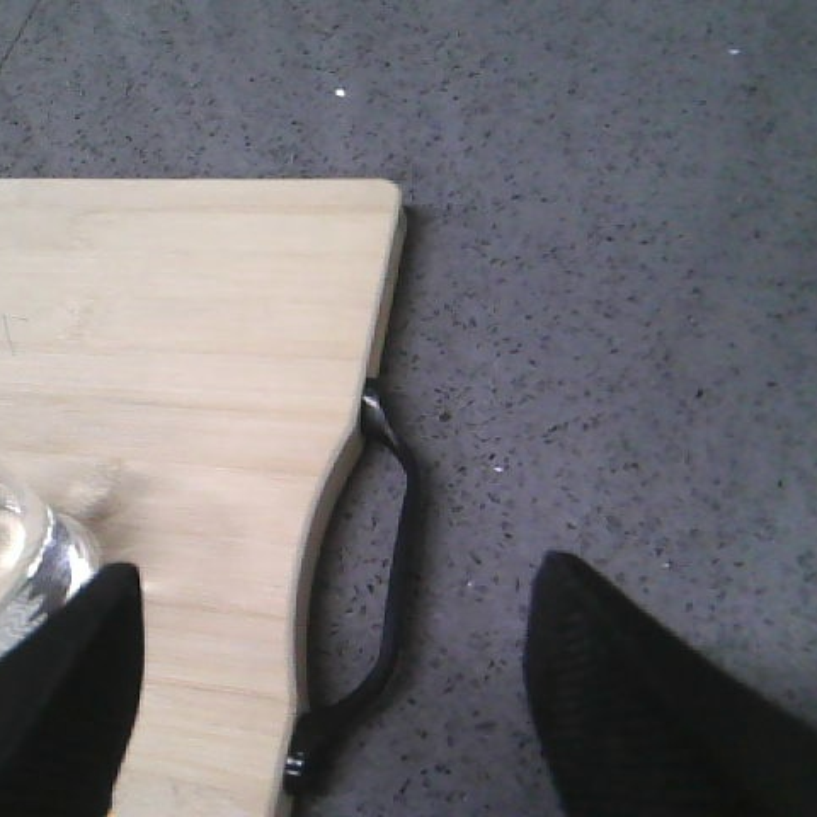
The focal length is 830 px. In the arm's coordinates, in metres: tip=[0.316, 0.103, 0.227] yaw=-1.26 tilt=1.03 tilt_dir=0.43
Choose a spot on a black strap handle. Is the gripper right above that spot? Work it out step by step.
Black strap handle: pixel (317, 731)
Where the gripper would land: (444, 787)
Gap right in the picture: about -0.027 m
Gap up in the picture: about 0.011 m
Picture right, in the arm's axes = (cos(yaw), sin(yaw)) = (cos(-1.26), sin(-1.26)) = (0.306, -0.952)
Picture up, in the arm's axes = (-sin(yaw), cos(yaw)) = (0.952, 0.306)
Move = gap right * picture right + gap up * picture up = -0.027 * (0.306, -0.952) + 0.011 * (0.952, 0.306) = (0.002, 0.029) m
Goal = tip + move = (0.316, 0.103) + (0.002, 0.029) = (0.318, 0.132) m
Length of the move = sqrt(0.002^2 + 0.029^2) = 0.029 m
Lined up (within 0.02 m)? 0.029 >= 0.02, so no
